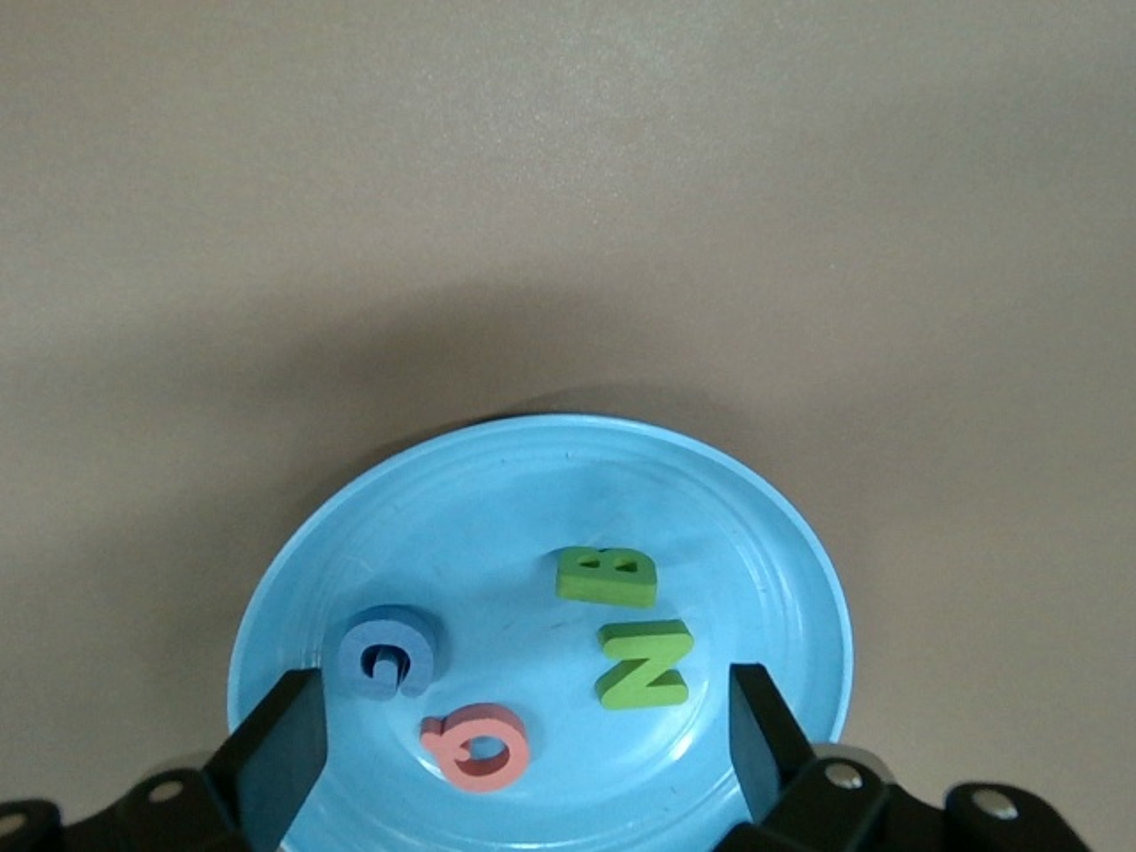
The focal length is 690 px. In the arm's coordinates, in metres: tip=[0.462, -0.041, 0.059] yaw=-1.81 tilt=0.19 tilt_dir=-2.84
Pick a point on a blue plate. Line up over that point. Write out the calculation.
Blue plate: pixel (451, 531)
Where the gripper would land: (517, 560)
Error right in the image ≈ -0.020 m
Error up in the image ≈ 0.012 m
Image right, in the arm's axes = (cos(yaw), sin(yaw)) = (cos(-1.81), sin(-1.81)) = (-0.237, -0.972)
Image up, in the arm's axes = (-sin(yaw), cos(yaw)) = (0.972, -0.237)
Move = error right × image right + error up × image up = -0.020 × (-0.237, -0.972) + 0.012 × (0.972, -0.237) = (0.016, 0.017) m
New position = tip + move = (0.462, -0.041) + (0.016, 0.017) = (0.478, -0.024) m
Distance to move = √(0.016² + 0.017²) = 0.023 m
Lined up before moving (within 0.02 m)? 0.023 ≥ 0.02, so no
